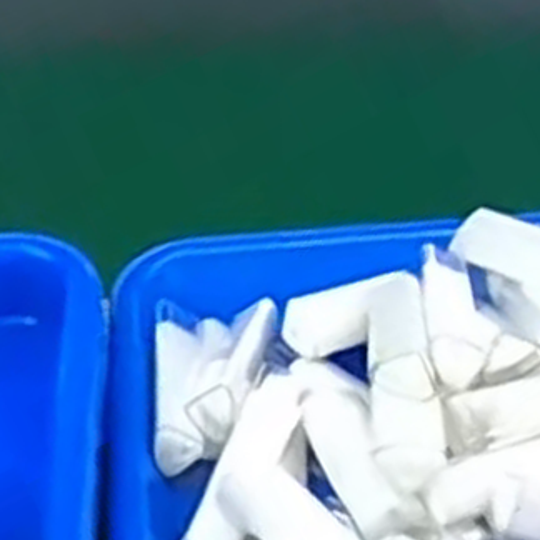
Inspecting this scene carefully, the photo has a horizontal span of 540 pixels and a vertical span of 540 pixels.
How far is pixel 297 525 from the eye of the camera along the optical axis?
0.383 metres

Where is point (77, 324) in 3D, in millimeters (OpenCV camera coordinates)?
(-65, 18, 435)

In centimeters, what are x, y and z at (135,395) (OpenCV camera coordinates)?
(-4.5, 4.2, 42.8)

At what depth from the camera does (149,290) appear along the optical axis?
46.4 centimetres

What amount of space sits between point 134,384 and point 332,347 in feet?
0.232

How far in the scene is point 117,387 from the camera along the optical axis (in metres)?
0.430

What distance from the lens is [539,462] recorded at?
393 millimetres

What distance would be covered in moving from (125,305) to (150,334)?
0.015m

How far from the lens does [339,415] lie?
0.419m

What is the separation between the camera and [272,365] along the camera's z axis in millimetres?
447

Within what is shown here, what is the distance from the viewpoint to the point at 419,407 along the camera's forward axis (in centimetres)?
40.2

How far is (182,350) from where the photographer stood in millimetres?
447

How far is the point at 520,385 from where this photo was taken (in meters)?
0.406

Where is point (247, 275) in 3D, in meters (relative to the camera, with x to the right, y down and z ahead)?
(-0.008, 0.002, 0.473)
